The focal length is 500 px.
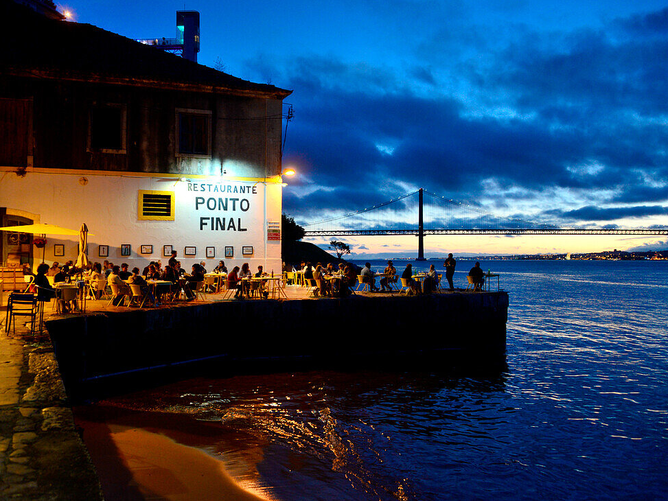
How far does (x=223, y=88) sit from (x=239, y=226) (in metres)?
5.09

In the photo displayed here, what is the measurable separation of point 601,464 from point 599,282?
7034 cm

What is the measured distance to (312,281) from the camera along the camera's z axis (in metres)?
17.5

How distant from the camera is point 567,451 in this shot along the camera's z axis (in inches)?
369

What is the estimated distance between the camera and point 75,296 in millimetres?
10862

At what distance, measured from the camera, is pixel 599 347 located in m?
20.6

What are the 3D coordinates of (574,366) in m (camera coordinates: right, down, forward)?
(8.09, 3.89, 16.89)

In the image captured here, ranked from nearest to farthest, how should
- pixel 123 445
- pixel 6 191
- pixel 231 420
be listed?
1. pixel 123 445
2. pixel 231 420
3. pixel 6 191

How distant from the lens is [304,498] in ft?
21.8

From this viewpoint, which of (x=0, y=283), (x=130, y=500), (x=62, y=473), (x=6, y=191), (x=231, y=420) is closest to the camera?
(x=62, y=473)

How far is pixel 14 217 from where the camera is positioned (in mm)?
16380

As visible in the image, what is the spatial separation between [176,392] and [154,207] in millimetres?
8514

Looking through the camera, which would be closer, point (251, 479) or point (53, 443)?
point (53, 443)

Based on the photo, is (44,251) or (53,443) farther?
(44,251)

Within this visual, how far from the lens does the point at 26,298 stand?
356 inches

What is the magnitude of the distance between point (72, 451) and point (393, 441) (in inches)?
244

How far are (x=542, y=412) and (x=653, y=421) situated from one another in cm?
237

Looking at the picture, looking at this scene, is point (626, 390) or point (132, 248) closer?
point (626, 390)

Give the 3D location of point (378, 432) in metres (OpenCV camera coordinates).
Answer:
(0.85, 3.49, 9.53)

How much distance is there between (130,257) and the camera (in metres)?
17.4

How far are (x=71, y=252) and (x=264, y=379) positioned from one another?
8.69 metres

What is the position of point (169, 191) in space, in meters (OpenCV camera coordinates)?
(-5.98, -2.15, 17.84)

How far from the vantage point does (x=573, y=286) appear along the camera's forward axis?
204 ft
